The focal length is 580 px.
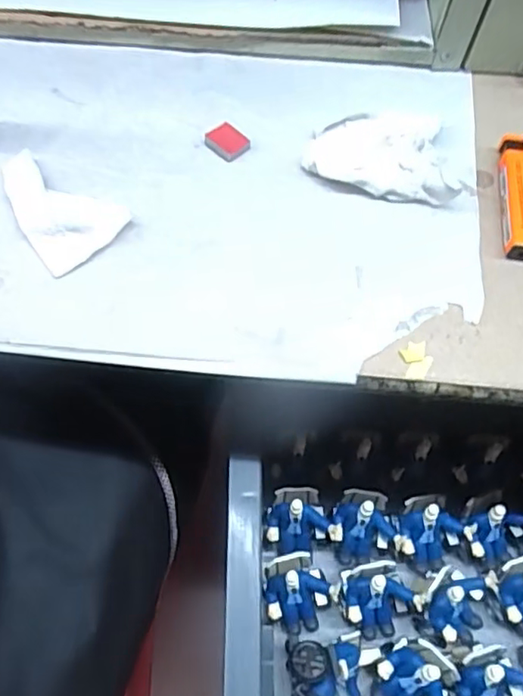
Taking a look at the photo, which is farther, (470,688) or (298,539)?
(298,539)

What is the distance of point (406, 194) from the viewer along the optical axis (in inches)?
12.64

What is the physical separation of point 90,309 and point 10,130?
142 mm

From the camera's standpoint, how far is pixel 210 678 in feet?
2.828

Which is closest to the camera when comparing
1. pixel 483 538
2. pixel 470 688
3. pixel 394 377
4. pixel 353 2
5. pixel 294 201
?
pixel 394 377

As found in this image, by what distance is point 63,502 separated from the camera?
0.373m

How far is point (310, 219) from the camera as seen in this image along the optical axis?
32.6 cm

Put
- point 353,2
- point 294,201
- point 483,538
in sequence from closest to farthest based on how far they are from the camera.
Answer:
point 294,201, point 353,2, point 483,538

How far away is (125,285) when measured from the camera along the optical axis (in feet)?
0.970

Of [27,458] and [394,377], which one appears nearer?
[394,377]

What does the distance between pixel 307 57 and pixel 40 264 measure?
22.3 cm

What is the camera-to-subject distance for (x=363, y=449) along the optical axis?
0.463m

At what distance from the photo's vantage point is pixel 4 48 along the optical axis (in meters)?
0.374

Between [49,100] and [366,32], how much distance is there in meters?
0.204

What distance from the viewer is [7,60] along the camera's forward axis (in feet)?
1.206

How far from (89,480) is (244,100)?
26.6cm

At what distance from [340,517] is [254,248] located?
0.236 meters

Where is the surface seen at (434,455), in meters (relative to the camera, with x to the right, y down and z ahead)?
(0.137, 0.084, 0.479)

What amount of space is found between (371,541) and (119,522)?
0.643 ft

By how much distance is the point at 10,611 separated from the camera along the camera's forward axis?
329 millimetres

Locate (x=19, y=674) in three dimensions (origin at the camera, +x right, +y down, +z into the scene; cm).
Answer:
(-12.9, 17.3, 31.8)

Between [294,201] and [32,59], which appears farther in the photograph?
[32,59]

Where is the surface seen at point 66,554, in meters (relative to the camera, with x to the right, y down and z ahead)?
(-0.119, 0.125, 0.359)
